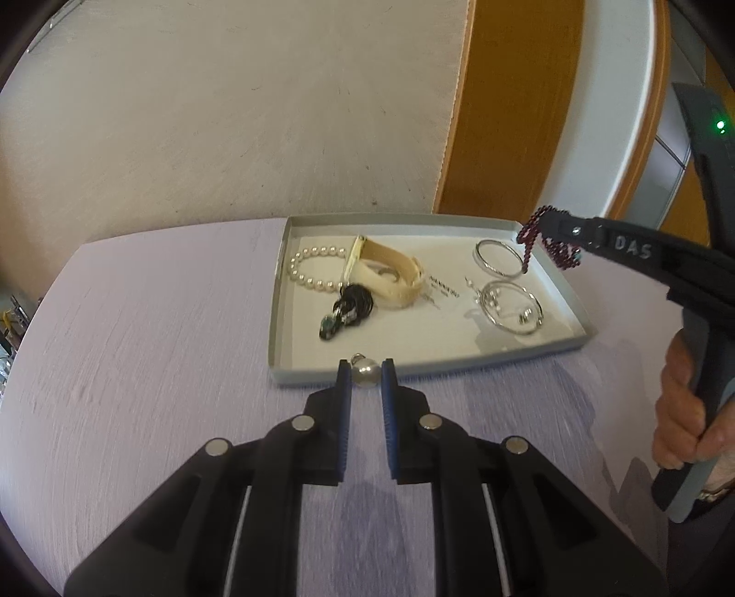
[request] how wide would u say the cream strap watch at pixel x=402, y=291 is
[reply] Something like 6.7 centimetres.
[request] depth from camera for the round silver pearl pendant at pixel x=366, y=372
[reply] Roughly 12.7 centimetres.
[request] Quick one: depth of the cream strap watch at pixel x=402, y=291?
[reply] Roughly 22.9 centimetres from the viewpoint.
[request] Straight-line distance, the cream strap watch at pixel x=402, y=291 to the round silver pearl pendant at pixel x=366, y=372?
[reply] About 11.3 centimetres, straight-line.
